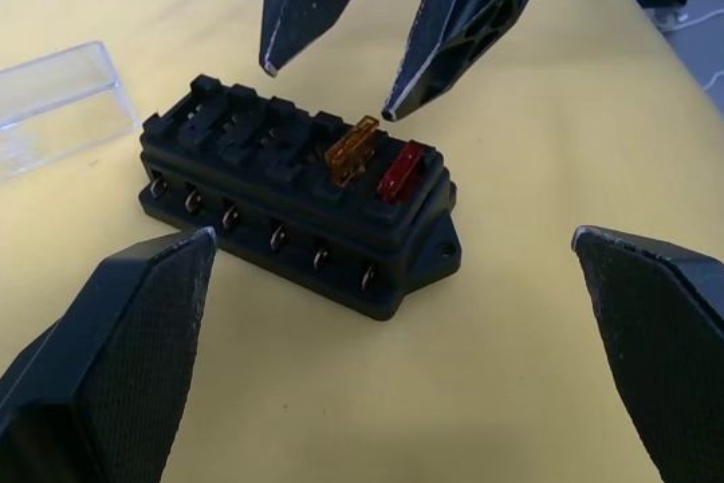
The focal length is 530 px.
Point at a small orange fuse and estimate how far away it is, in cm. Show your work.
Location: (346, 158)
Edge pixels: (331, 174), (374, 133)
Size in the image = sqrt((374 - 331)^2 + (174 - 133)^2) = 59 px
True size: about 1.7 cm
Depth = focal length * true size / size in the image = 530 * 1.7 / 59 = 15.3 cm
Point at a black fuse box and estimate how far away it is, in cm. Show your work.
Location: (235, 158)
Edge pixels: (150, 118), (460, 259)
Size in the image = sqrt((460 - 150)^2 + (259 - 118)^2) = 341 px
True size: about 10.5 cm
Depth = focal length * true size / size in the image = 530 * 10.5 / 341 = 16.3 cm
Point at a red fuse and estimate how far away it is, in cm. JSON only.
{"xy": [402, 176], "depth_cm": 13.7}
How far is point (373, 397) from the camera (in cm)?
13.1
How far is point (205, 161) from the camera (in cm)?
15.7
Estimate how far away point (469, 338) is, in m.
0.140
